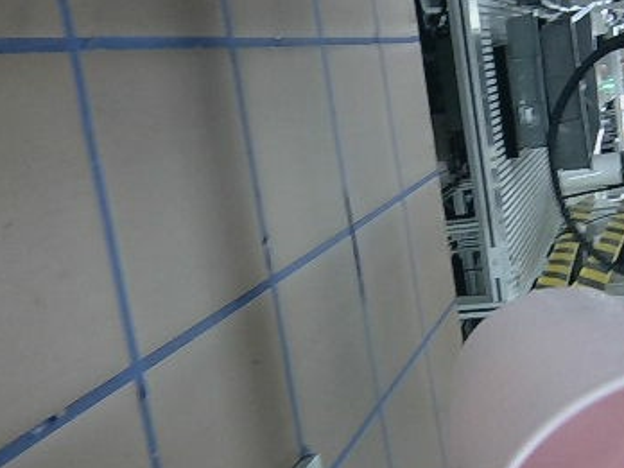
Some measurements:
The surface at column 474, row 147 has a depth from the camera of 203 cm.
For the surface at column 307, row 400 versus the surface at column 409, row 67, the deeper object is the surface at column 409, row 67.
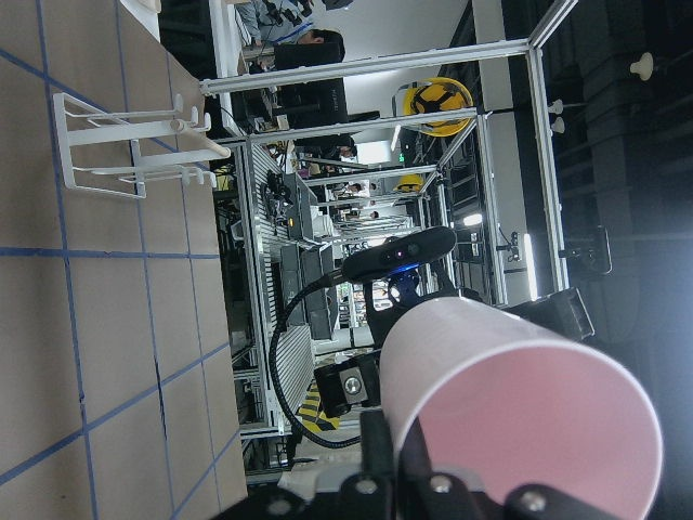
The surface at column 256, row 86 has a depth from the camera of 137 cm.
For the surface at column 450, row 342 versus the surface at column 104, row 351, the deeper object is the surface at column 104, row 351.
